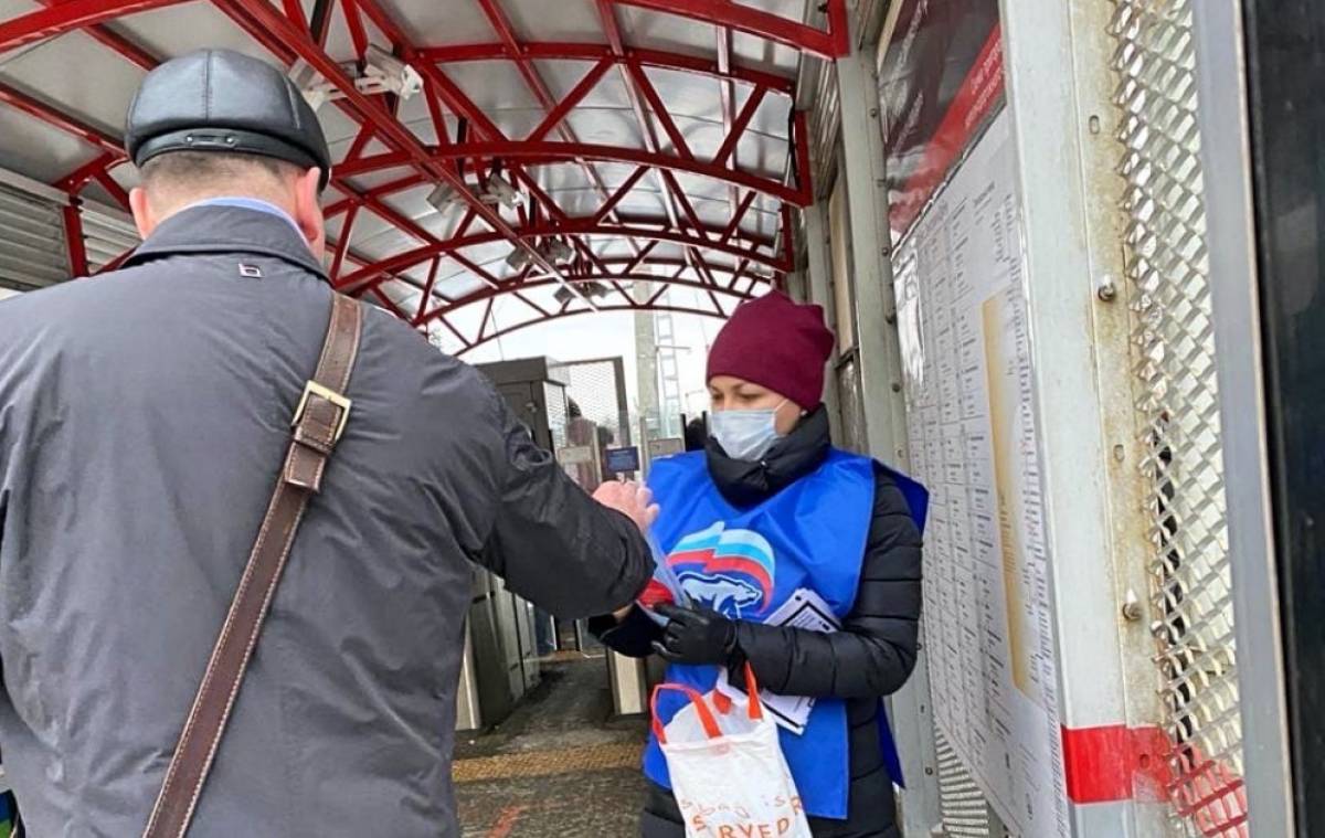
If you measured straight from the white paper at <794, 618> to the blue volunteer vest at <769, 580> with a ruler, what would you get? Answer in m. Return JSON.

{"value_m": 0.06}

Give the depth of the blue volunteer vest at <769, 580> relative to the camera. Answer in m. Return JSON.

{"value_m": 1.61}

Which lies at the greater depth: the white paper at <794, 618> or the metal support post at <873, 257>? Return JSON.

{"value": "metal support post"}

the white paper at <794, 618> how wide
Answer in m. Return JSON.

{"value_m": 0.13}

